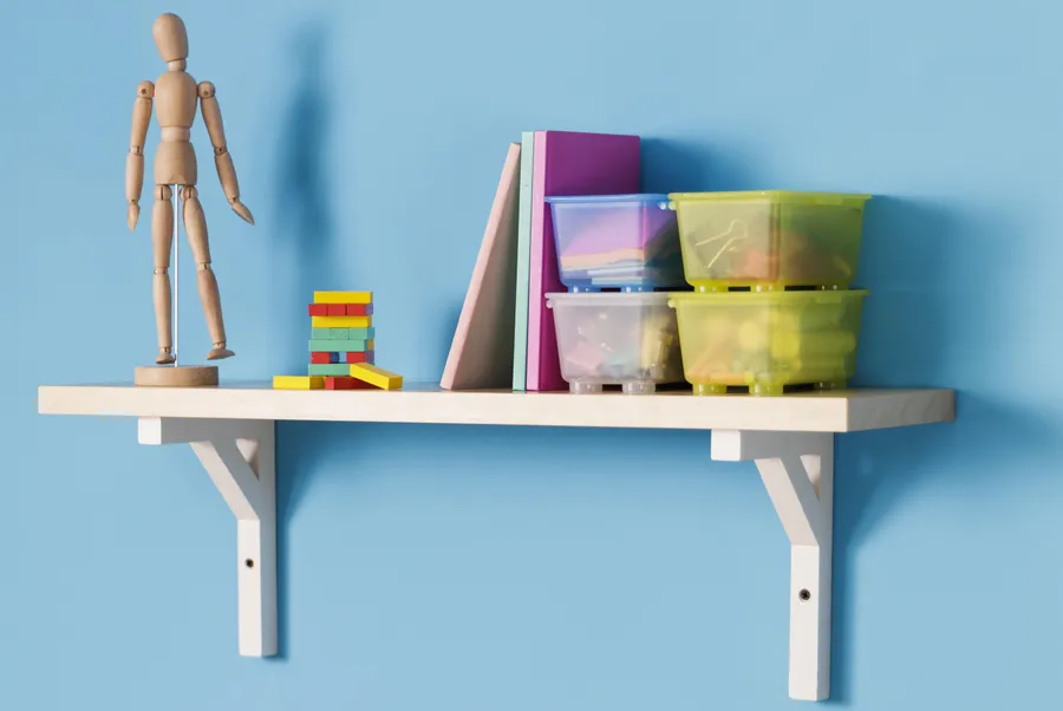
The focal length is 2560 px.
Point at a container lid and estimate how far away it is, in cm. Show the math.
Location: (775, 195)
Edge pixels: (669, 195), (869, 197)
Size in pixels = √((869 − 669)² + (197 − 195)²) = 200 px
Real size ≈ 15.8 cm
Depth = focal length × real size ÷ size in pixels = 2560 × 15.8 ÷ 200 = 202.2 cm
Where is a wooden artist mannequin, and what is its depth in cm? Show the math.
Location: (182, 180)
Edge pixels: (168, 13), (214, 374)
Size in pixels = √((214 − 168)² + (374 − 13)²) = 364 px
Real size ≈ 32.4 cm
Depth = focal length × real size ÷ size in pixels = 2560 × 32.4 ÷ 364 = 227.9 cm
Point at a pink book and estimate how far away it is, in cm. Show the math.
Location: (567, 178)
Edge pixels: (527, 386), (588, 134)
Size in pixels = √((588 − 527)² + (386 − 134)²) = 259 px
Real size ≈ 21.4 cm
Depth = focal length × real size ÷ size in pixels = 2560 × 21.4 ÷ 259 = 211.5 cm
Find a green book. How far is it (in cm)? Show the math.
Location: (522, 268)
Edge pixels: (517, 389), (527, 131)
Size in pixels = √((527 − 517)² + (389 − 131)²) = 258 px
Real size ≈ 21.2 cm
Depth = focal length × real size ÷ size in pixels = 2560 × 21.2 ÷ 258 = 210.4 cm
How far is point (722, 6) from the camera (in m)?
2.183
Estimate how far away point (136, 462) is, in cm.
249.1
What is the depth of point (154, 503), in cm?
248.0
